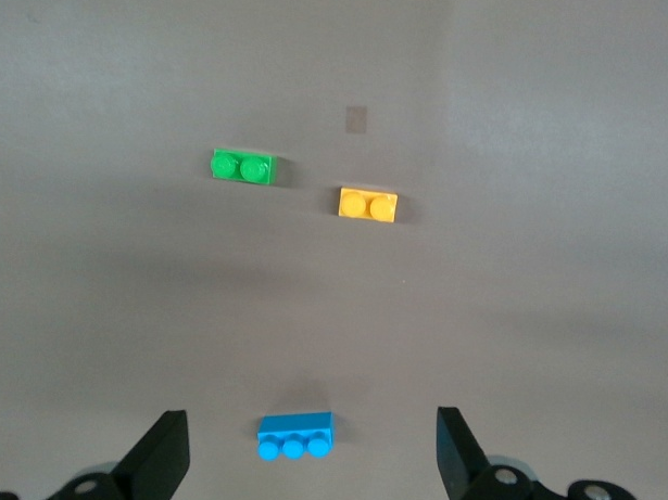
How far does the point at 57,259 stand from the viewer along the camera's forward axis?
531 mm

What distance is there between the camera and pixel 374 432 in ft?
1.867

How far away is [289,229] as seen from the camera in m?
0.513

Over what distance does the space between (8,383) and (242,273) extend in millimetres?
365

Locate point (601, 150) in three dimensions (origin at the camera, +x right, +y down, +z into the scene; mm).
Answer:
(306, -115, 475)

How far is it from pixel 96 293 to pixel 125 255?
6.7cm

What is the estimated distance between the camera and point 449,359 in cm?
54.1

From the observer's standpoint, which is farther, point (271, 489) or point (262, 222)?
point (271, 489)

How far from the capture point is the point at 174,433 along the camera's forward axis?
13.8 cm

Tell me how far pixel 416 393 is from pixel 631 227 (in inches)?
13.14

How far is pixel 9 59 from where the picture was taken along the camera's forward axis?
0.481 metres

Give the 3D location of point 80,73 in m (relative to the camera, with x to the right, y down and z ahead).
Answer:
(-0.287, -0.201, 0.482)

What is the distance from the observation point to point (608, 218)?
49.2 centimetres

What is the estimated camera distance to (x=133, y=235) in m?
0.521

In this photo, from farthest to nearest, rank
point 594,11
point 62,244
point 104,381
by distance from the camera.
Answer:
1. point 104,381
2. point 62,244
3. point 594,11

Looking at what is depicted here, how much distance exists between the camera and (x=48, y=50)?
47.8 cm

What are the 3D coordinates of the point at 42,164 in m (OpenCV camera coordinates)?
(-0.347, -0.102, 0.506)

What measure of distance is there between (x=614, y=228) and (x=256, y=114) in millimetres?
442

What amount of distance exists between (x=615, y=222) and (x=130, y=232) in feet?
1.923

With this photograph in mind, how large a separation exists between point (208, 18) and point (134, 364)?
43.7 centimetres

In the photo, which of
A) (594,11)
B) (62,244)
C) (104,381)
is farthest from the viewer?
(104,381)

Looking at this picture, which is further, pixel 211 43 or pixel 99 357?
pixel 99 357

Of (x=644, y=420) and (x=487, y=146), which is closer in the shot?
(x=487, y=146)
